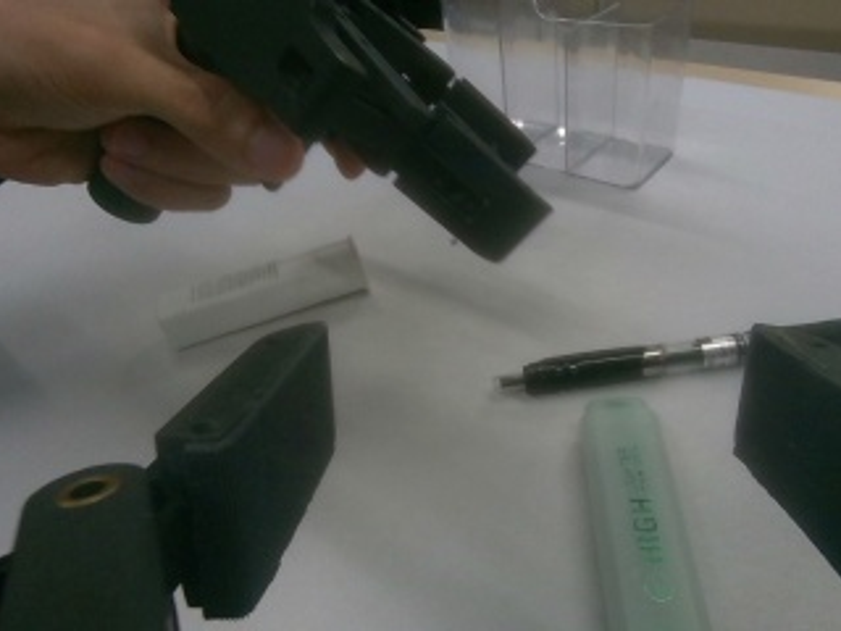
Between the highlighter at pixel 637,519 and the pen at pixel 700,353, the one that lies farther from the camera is the pen.
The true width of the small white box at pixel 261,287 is 2.4 cm.
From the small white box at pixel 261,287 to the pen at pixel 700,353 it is 18.2 cm.
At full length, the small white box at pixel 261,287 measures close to 8.7 cm.
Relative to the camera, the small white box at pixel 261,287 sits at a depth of 24.6 cm.
